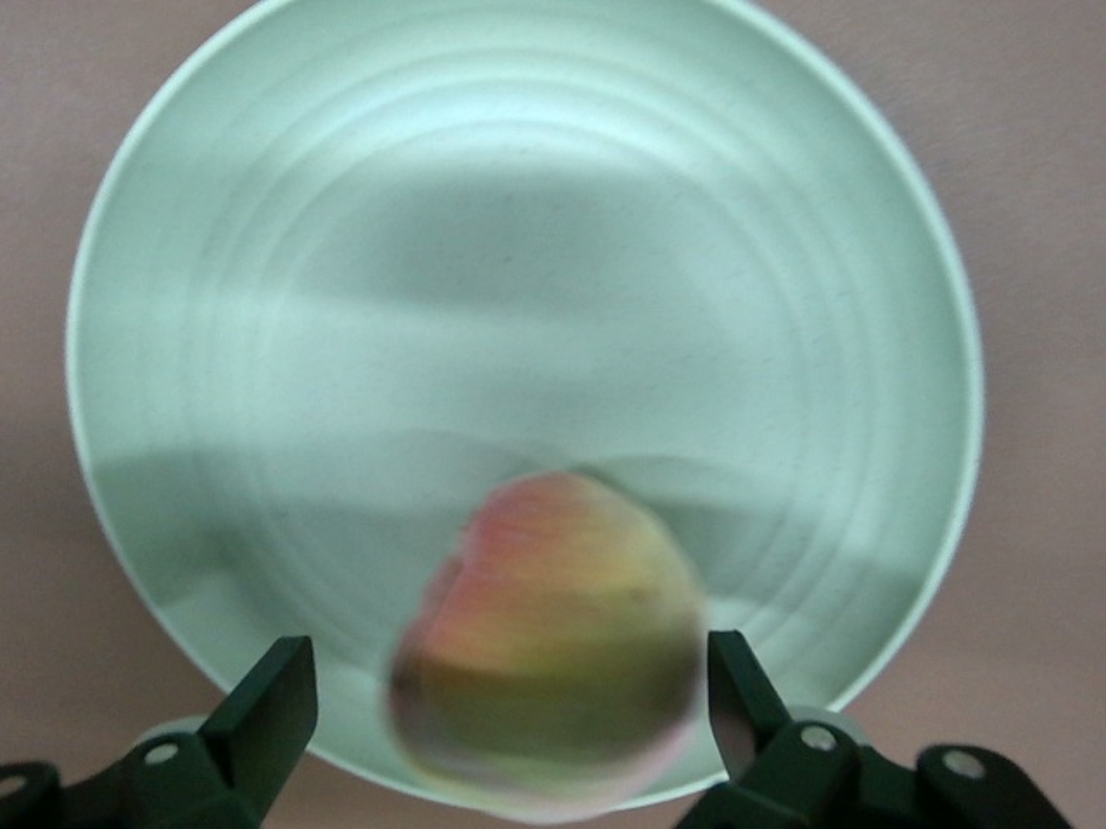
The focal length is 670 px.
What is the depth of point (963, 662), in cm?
19.0
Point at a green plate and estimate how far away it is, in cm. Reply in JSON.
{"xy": [521, 259], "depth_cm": 16.6}
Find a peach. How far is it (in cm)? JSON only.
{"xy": [550, 645], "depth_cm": 14.8}
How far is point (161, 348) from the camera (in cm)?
17.7
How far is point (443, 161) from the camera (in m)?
0.160
